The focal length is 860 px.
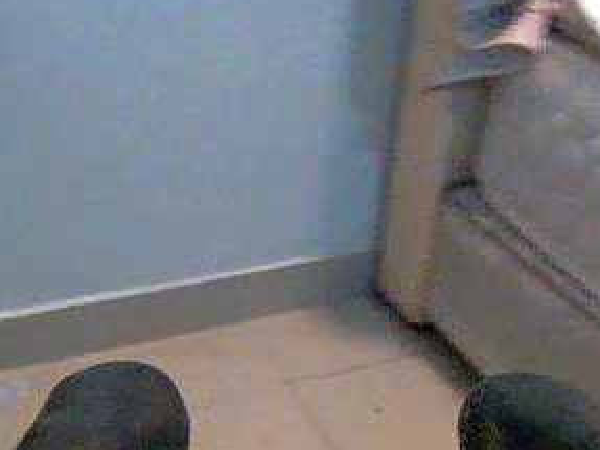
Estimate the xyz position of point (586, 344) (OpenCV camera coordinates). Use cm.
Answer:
(33.3, 14.0, 98.8)

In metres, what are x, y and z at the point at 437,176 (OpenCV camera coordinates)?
(0.189, -0.062, 1.183)

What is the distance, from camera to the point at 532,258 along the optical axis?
1.065 meters

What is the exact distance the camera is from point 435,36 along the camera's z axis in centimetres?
111.7

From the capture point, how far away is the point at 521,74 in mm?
1052

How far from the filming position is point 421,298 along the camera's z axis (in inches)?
50.87

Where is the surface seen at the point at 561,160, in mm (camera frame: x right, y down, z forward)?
(300, -71, 999)

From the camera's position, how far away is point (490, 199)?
3.733 ft

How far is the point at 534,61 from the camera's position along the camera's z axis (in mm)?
1029

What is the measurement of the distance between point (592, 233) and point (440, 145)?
0.884 feet

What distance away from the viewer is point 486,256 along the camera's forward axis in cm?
115.8

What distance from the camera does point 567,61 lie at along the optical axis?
3.199 feet

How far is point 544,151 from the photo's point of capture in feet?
3.367
